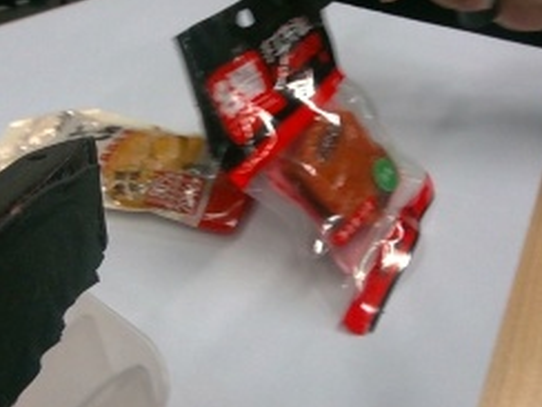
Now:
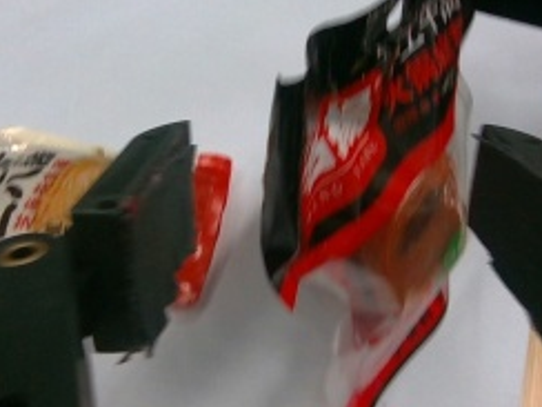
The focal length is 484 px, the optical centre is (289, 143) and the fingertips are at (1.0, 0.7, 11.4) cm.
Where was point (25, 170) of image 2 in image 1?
[99, 135]
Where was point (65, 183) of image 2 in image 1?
[130, 144]
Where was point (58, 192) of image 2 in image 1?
[125, 149]
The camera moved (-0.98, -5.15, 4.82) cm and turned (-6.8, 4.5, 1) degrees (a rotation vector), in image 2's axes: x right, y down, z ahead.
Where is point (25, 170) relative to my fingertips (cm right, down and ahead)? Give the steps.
Same point in image 1: (99, 135)
Lens distortion: small
Corrected for the turn = (99, 135) rotated by (6.8, -4.5, -1) degrees = (51, 80)
Shift in y = 80 − 170 = -90 px
Pixels from centre = 80 − 143 = -63 px
Depth = (focal length × move down − pixels from centre × move ahead) ÷ shift = (484 × (-5.15) − (-63) × 4.82) ÷ (-90) = (-2492.6 − (-303.66)) ÷ (-90) = -2188.94 ÷ (-90) = 24.3 cm
Right of the camera = (x − centre x) × depth ÷ focal length = (25 − 289) × 24.3 ÷ 484 = -13.3 cm
Down from the camera = (y − centre y) × depth ÷ focal length = (170 − 143) × 24.3 ÷ 484 = 1.4 cm
Offset = (right, down, depth) − fingertips = (-13.3, 1.4, 24.3) − (1.0, 0.7, 11.4) = (-14.3, 0.7, 12.9) cm
If I closed now, would that point be between the fingertips? no
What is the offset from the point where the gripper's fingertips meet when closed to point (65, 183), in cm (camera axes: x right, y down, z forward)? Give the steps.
Same point in image 1: (130, 144)
Lens distortion: small
Corrected for the turn = (130, 144) rotated by (6.8, -4.5, -1) degrees = (85, 89)
Shift in y = 89 − 183 = -94 px
Pixels from centre = 89 − 143 = -54 px
Depth = (focal length × move down − pixels from centre × move ahead) ÷ shift = (484 × (-5.15) − (-54) × 4.82) ÷ (-94) = (-2492.6 − (-260.28)) ÷ (-94) = -2232.32 ÷ (-94) = 23.7 cm
Right of the camera = (x − centre x) × depth ÷ focal length = (65 − 289) × 23.7 ÷ 484 = -11.0 cm
Down from the camera = (y − centre y) × depth ÷ focal length = (183 − 143) × 23.7 ÷ 484 = 2.0 cm
Offset = (right, down, depth) − fingertips = (-11.0, 2.0, 23.7) − (1.0, 0.7, 11.4) = (-12.0, 1.3, 12.3) cm
If I closed now, would that point be between the fingertips? no
